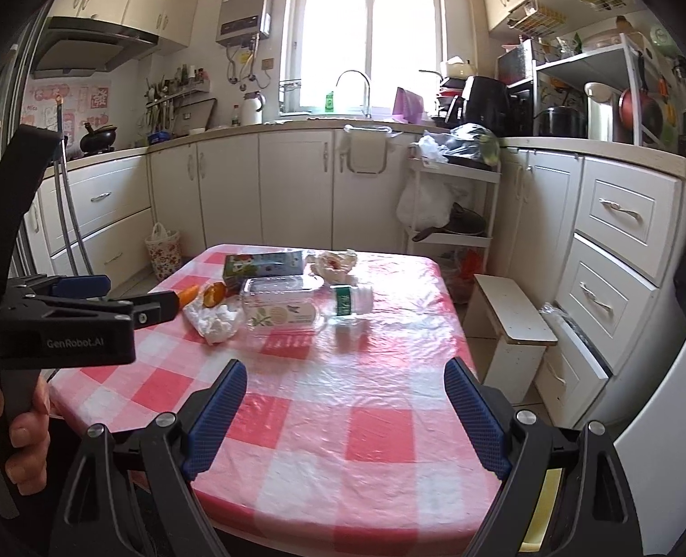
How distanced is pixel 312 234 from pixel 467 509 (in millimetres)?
1307

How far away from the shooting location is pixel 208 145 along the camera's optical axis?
1.189 metres

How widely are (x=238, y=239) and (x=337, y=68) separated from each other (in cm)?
130.9

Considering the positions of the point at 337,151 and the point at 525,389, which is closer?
the point at 525,389

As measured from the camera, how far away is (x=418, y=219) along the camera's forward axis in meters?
1.012

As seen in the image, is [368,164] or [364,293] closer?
[364,293]

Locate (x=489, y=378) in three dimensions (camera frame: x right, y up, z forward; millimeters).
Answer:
(407, -275, 654)

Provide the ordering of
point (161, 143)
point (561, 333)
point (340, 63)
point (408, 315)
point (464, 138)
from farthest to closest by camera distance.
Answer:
point (340, 63) → point (161, 143) → point (464, 138) → point (561, 333) → point (408, 315)

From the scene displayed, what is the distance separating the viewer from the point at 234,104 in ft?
4.958

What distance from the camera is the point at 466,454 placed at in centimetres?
17.2

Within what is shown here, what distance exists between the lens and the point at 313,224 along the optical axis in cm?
133.0

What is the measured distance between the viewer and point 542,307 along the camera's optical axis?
0.649 metres

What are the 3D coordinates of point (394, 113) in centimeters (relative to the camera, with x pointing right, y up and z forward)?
(29.0, 95.6, 137.0)

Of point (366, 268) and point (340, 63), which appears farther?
point (340, 63)

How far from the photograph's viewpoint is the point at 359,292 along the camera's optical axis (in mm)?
334

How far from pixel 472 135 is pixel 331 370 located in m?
1.010

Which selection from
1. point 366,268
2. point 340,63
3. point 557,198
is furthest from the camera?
point 340,63

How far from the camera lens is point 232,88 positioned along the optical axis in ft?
4.831

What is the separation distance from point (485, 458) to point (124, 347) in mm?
135

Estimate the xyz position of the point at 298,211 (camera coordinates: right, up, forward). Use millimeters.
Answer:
(-216, 330, 1312)

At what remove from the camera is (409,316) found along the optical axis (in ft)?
1.189

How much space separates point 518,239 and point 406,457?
0.971 m

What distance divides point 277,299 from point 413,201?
84.7 centimetres
